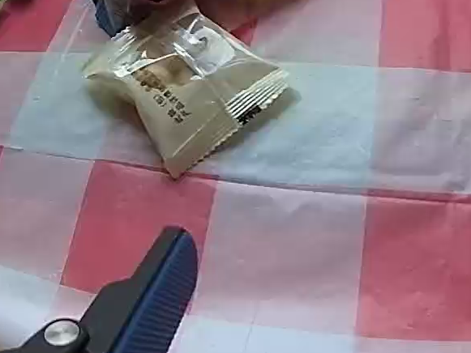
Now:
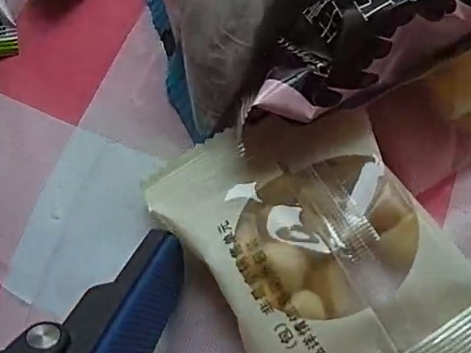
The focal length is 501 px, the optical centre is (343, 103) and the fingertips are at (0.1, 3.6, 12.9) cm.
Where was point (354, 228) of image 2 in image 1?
[191, 44]
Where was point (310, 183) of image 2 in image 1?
[167, 34]
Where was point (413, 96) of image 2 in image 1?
out of view
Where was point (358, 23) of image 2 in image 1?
out of view
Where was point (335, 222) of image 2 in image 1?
[181, 44]
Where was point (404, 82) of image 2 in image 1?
out of view
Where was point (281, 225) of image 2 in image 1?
[155, 55]
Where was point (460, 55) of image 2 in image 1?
out of view
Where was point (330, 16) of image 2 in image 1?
out of view
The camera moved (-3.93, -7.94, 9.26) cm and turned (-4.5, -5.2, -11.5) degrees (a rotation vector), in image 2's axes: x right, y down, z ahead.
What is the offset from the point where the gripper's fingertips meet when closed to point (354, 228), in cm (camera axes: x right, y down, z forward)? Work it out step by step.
Same point in image 1: (191, 44)
Lens distortion: small
Without the rotation = (191, 44) rotated by (4.5, 5.2, 11.5) degrees = (256, -19)
Parallax in y = -19 - 228 = -247 px
Pixels from centre = -19 - 103 = -122 px
Depth = (focal length * move down - pixels from centre * move ahead) / parallax = (501 * (-7.94) - (-122) * 9.26) / (-247) = (-3977.94 - (-1129.72)) / (-247) = -2848.22 / (-247) = 11.5 cm
Right of the camera = (x - centre x) * depth / focal length = (354 - 343) * 11.5 / 501 = 0.3 cm
Down from the camera = (y - centre y) * depth / focal length = (228 - 103) * 11.5 / 501 = 2.9 cm
Offset = (right, down, depth) - fingertips = (0.3, 2.9, 11.5) - (0.1, 3.6, 12.9) = (0.2, -0.7, -1.4) cm
Between the fingers? maybe
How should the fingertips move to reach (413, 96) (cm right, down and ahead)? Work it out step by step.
Same point in image 1: out of view, so can't triangulate
Estimated depth: about 13.0 cm
Right of the camera = (x - centre x) * depth / focal length = (413 - 343) * 13.0 / 501 = 1.8 cm
Down from the camera = (y - centre y) * depth / focal length = (96 - 103) * 13.0 / 501 = -0.2 cm
Offset = (right, down, depth) - fingertips = (1.8, -0.2, 13.0) - (0.1, 3.6, 12.9) = (1.7, -3.8, 0.1) cm
Between the fingers? no
